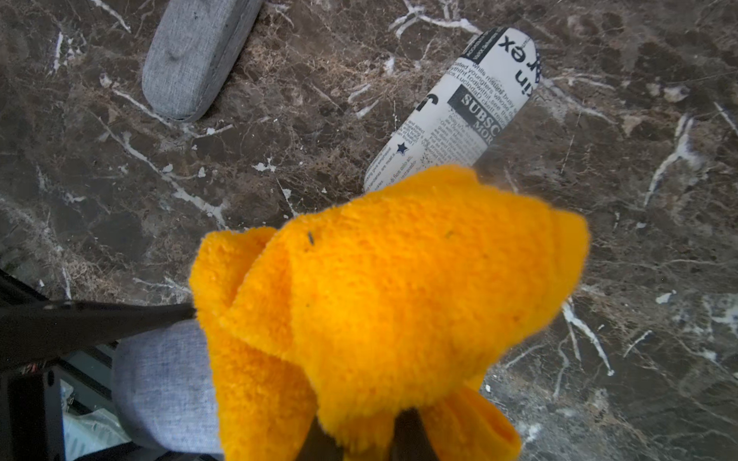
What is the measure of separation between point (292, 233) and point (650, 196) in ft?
0.907

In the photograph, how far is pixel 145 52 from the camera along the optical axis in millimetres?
268

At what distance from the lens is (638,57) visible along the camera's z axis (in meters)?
0.207

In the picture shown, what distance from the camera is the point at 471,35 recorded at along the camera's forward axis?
0.224 m

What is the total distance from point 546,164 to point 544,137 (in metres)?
0.020

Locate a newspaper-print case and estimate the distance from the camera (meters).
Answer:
(459, 114), 0.190 meters

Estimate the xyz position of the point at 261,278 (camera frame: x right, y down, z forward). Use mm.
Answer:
(-31, 13, 76)

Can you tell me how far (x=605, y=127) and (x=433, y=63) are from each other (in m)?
0.146

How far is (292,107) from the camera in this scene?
0.245 m

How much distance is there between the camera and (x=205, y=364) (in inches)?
4.79

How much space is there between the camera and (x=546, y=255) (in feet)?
0.234

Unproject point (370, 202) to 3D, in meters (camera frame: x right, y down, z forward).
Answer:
(0.000, -0.008, 0.075)

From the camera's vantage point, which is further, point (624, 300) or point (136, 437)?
point (624, 300)

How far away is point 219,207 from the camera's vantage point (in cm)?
25.6

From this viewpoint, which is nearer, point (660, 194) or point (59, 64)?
point (660, 194)

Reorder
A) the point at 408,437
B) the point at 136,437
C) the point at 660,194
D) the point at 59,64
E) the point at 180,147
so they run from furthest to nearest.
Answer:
the point at 59,64 > the point at 180,147 > the point at 660,194 > the point at 136,437 > the point at 408,437

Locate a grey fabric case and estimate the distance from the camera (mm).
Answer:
(197,54), 222 mm

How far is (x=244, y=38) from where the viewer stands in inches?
9.55

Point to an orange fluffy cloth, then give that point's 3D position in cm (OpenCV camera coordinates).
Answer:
(397, 298), at (0.7, 1.6, 6.6)
